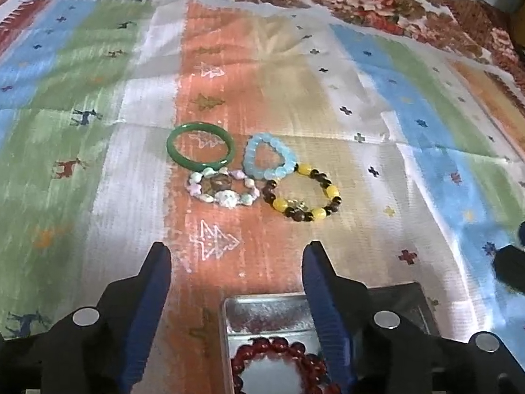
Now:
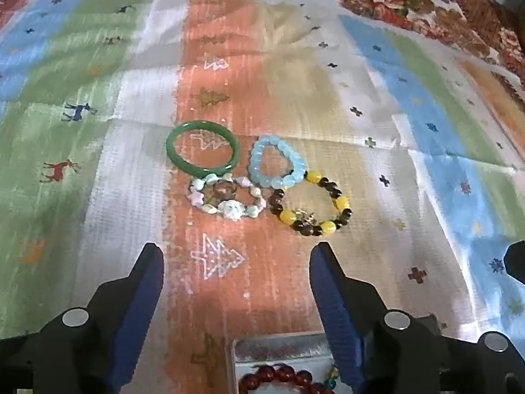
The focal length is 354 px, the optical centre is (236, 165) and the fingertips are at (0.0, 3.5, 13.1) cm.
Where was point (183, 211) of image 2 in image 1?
[183, 200]
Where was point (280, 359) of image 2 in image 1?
[275, 331]
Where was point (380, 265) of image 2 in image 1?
[370, 247]
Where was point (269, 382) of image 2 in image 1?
[264, 353]
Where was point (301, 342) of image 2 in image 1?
[294, 313]
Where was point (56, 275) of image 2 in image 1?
[66, 258]
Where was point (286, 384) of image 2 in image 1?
[280, 355]
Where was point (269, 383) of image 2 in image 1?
[264, 354]
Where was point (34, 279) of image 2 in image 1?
[45, 261]
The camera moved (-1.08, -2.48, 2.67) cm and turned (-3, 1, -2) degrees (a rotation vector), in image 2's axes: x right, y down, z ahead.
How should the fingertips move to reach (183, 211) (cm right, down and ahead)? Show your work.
Same point in image 1: (183, 200)
Lens distortion: small
With the camera's turn undone = (183, 200) rotated by (3, -1, 2) degrees = (176, 179)
Shift in y = 179 - 211 = -32 px
Pixels from centre = 179 - 165 = 14 px
Depth = (focal length * move down - pixels from centre * move ahead) / shift = (354 * (-2.48) - 14 * 2.67) / (-32) = (-877.92 - 37.38) / (-32) = -915.3 / (-32) = 28.6 cm
Right of the camera = (x - centre x) * depth / focal length = (183 - 236) * 28.6 / 354 = -4.3 cm
Down from the camera = (y - centre y) * depth / focal length = (211 - 165) * 28.6 / 354 = 3.7 cm
Offset = (right, down, depth) - fingertips = (-4.3, 3.7, 28.6) - (0.0, 3.5, 13.1) = (-4.3, 0.2, 15.5) cm
Between the fingers? no
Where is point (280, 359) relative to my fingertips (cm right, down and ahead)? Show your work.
Same point in image 1: (275, 331)
Lens distortion: too large to triangulate
Depth by eye: about 21.7 cm
Right of the camera: about 3.1 cm
Down from the camera: about 13.3 cm
Offset = (right, down, depth) - fingertips = (3.1, 13.3, 21.7) - (0.0, 3.5, 13.1) = (3.1, 9.8, 8.6) cm
Between the fingers? no
